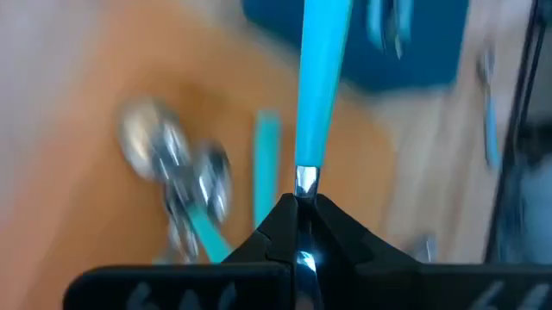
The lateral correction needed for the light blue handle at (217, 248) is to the left.
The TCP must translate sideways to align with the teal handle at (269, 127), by 1.8 centimeters left.
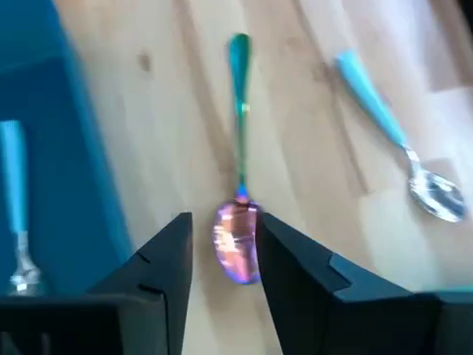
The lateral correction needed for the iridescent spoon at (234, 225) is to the right.
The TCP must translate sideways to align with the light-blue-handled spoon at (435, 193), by 17.5 centimeters right.
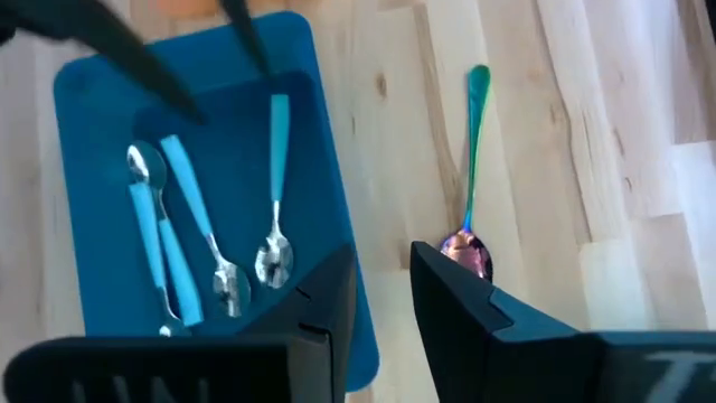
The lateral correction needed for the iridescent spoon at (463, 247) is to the right.
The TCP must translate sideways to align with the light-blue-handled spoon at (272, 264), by 7.7 centimeters left.
